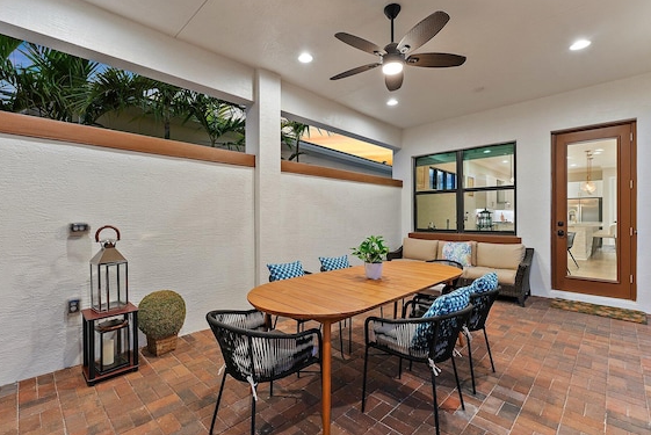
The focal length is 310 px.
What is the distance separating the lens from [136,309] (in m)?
2.58

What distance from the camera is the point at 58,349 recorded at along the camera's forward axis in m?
2.55

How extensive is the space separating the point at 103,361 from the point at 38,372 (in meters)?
0.53

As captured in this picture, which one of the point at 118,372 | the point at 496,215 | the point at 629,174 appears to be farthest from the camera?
the point at 496,215

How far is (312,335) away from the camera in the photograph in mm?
1924

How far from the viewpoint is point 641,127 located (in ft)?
13.4

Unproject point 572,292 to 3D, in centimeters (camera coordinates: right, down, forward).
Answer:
(365, 111, 467)

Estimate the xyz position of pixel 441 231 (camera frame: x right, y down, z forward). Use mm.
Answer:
(2247, 268, 6065)

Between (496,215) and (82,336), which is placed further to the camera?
(496,215)

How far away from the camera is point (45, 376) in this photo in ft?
8.04

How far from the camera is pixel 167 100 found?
3825 millimetres

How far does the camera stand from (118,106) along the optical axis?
358 cm

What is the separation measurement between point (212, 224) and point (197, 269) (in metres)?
0.53

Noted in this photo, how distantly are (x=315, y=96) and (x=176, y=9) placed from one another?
87.1 inches

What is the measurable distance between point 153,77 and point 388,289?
10.1ft

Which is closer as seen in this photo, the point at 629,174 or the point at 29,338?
the point at 29,338

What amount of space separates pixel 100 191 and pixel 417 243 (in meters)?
4.99

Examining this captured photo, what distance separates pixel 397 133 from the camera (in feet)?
21.0

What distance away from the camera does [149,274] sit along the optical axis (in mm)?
3046

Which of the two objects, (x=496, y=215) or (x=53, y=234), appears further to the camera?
(x=496, y=215)

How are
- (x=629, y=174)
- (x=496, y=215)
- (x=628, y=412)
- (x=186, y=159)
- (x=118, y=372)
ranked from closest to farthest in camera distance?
(x=628, y=412)
(x=118, y=372)
(x=186, y=159)
(x=629, y=174)
(x=496, y=215)

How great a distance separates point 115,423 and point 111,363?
2.45 feet

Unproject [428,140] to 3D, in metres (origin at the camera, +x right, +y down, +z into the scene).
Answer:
(2.02, -1.50, 6.11)
